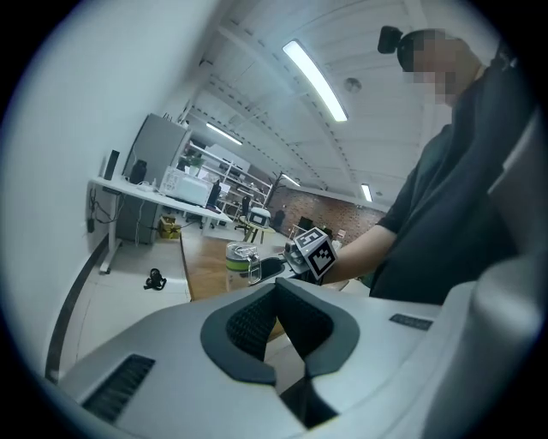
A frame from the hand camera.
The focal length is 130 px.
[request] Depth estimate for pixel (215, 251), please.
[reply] Roughly 22 in.
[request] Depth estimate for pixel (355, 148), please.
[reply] Roughly 91 in.
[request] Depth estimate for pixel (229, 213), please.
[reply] Roughly 178 in.
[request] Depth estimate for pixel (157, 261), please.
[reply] Roughly 47 in.
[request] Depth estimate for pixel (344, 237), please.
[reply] Roughly 176 in.
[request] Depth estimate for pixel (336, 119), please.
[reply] Roughly 56 in.
